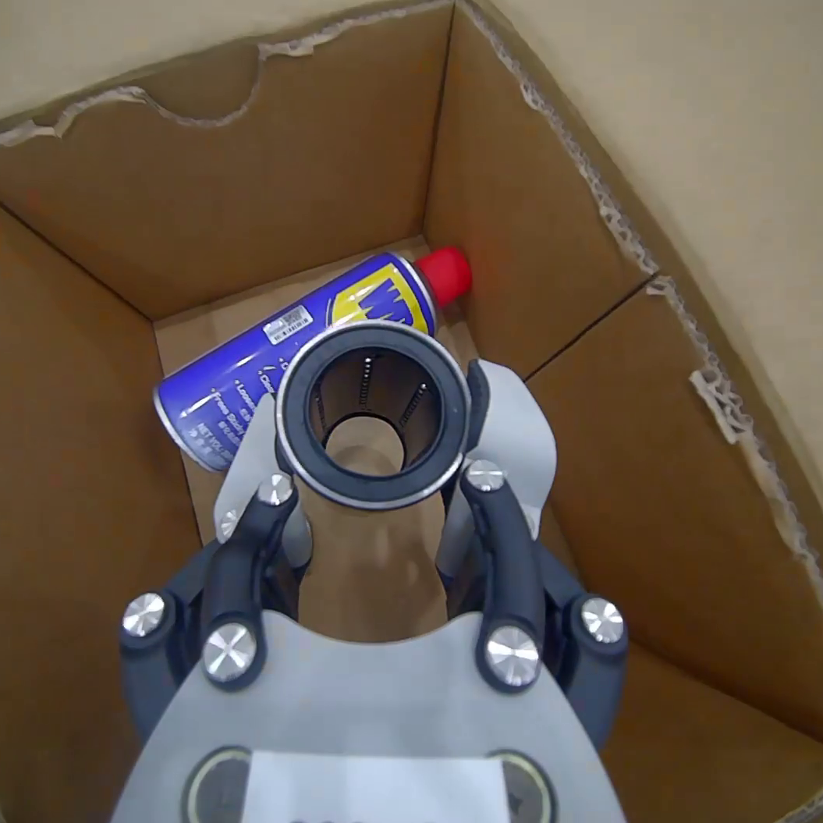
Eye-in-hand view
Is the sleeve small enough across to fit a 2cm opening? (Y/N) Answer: N.
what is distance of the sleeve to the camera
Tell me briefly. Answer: The depth is 9.7cm.
